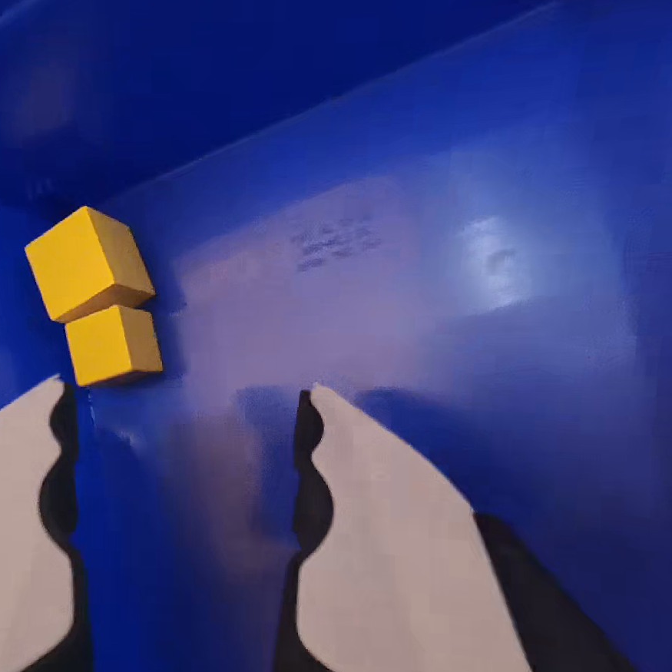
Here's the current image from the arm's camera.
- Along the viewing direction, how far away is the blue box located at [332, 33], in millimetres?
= 163
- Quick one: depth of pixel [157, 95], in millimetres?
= 162
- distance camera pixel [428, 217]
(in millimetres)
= 179
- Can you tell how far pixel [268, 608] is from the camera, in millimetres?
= 178
